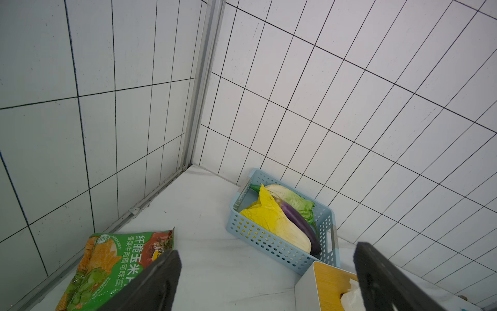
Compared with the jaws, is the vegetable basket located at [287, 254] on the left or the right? Confirmed: right.
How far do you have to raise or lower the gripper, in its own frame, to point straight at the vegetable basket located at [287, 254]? The up/down move of the end effector in its own frame that lines it up with the vegetable basket located at [287, 254] is 302 mm down.
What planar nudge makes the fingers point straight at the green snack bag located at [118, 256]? Jog 243 mm to the left and 195 mm down.
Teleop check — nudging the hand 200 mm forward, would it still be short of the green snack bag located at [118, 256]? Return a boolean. False
